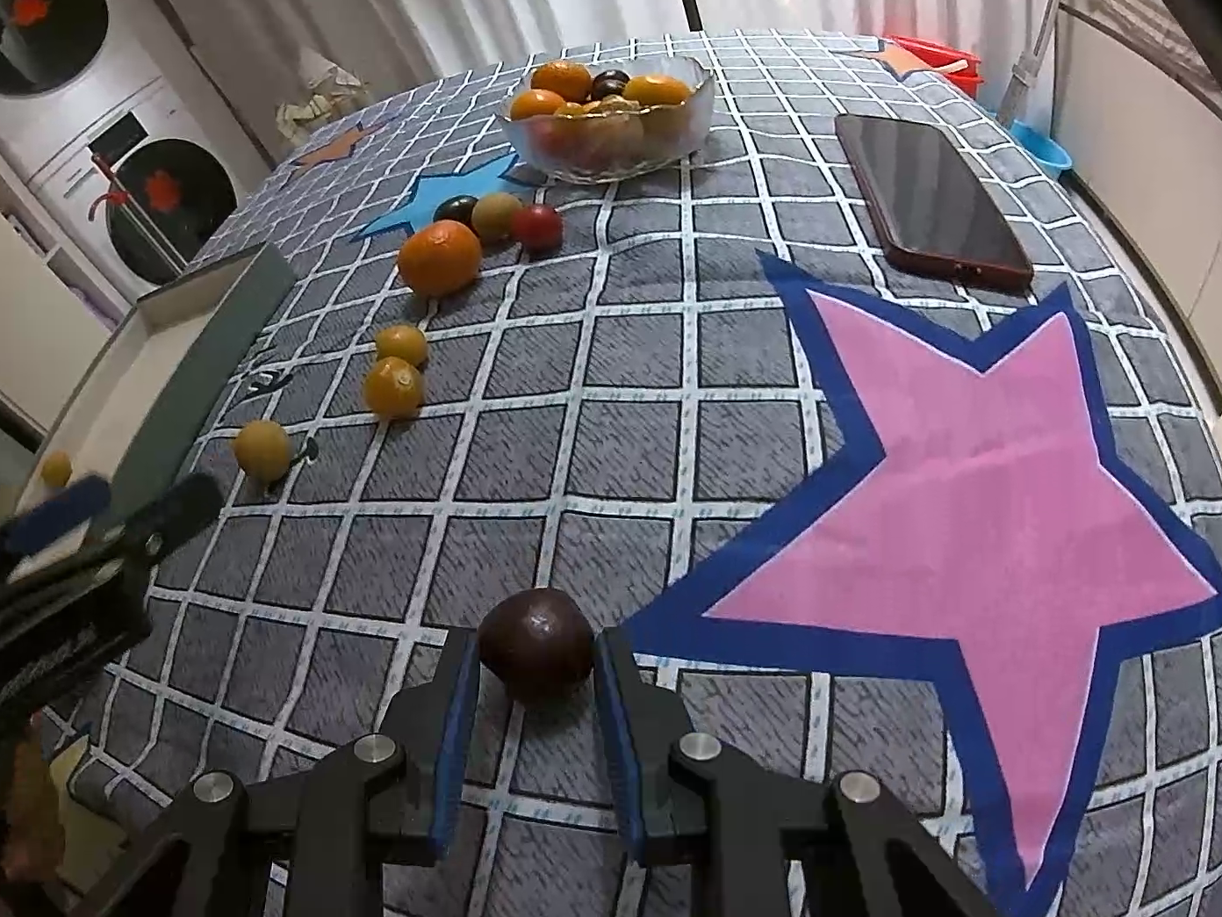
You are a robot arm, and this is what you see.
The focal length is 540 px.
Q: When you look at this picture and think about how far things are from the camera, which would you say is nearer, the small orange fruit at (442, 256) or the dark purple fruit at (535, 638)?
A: The dark purple fruit
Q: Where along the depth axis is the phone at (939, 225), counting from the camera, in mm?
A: 163 mm
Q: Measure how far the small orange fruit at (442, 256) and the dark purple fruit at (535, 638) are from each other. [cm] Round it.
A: 18 cm
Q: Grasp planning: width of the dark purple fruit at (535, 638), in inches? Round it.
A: 1 in
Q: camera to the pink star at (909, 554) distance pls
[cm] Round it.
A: 12 cm
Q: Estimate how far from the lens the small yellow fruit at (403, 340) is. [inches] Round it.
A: 8 in
